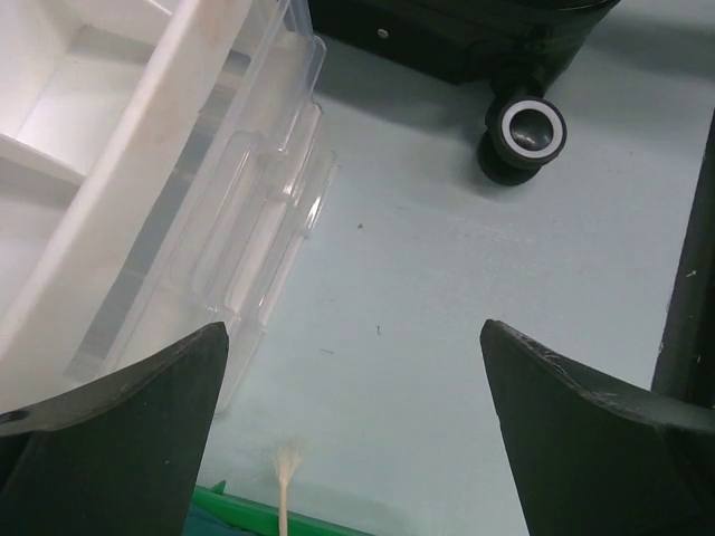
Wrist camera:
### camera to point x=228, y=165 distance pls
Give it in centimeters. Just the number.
21.3

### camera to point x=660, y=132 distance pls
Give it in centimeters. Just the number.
36.3

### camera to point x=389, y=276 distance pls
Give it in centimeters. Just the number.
35.0

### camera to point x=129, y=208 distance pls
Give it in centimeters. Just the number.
15.2

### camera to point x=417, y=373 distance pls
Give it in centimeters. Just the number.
33.3

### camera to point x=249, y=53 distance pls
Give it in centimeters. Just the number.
19.2

